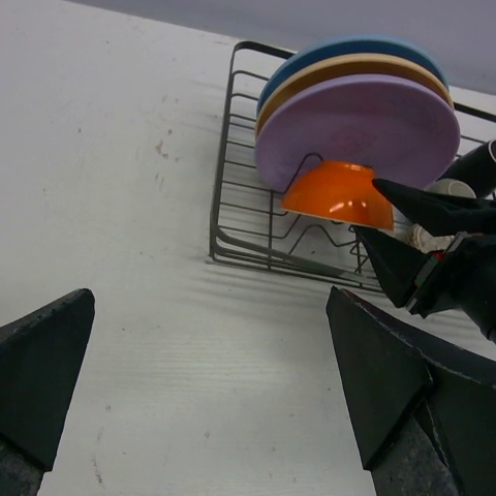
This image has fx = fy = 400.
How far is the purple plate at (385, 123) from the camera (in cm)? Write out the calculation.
Actual span ≈ 18.2 cm
Edge pixels: (260, 134), (459, 129)
Span in pixels = √((459 - 260)² + (134 - 129)²) = 199 px
Depth = focal length · actual span / span in pixels = 400 · 18.2 / 199 = 36.6 cm
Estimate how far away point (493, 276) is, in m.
0.286
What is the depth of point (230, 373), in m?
0.398
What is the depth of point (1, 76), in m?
0.474
